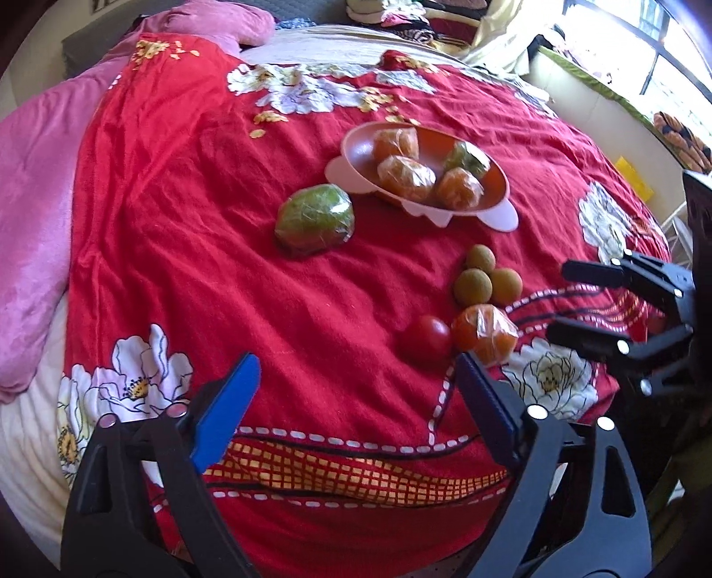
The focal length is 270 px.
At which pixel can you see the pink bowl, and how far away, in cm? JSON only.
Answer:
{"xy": [356, 155], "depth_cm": 21.9}

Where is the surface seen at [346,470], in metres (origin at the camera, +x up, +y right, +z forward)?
(-0.090, -0.004, 0.111)

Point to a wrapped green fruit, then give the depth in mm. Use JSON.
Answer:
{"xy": [315, 220], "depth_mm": 163}

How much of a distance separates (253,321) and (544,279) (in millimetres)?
216

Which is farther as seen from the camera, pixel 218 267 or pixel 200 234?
pixel 200 234

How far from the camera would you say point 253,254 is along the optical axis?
6.49 inches

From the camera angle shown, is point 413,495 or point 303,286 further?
point 303,286

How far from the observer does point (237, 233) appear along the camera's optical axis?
184 millimetres

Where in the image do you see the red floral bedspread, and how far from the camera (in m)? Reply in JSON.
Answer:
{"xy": [177, 222], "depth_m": 0.180}

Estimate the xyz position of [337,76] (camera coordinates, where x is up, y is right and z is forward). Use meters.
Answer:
(0.348, -0.031, 0.362)

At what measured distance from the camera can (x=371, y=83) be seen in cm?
35.0

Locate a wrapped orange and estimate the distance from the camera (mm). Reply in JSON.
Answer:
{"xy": [485, 334], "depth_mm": 135}

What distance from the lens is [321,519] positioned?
4.01 inches

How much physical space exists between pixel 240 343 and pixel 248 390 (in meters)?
0.039

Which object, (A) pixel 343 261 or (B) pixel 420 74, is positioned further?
(B) pixel 420 74

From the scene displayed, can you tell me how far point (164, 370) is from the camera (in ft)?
0.397

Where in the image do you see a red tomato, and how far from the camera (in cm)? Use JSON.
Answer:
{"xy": [426, 340], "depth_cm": 14.5}

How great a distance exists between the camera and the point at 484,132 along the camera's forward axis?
0.283 m

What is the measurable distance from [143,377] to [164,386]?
22 millimetres

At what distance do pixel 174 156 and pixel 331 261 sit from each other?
0.227 meters

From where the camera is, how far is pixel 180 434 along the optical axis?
58 mm

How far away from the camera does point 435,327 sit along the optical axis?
14.8 cm
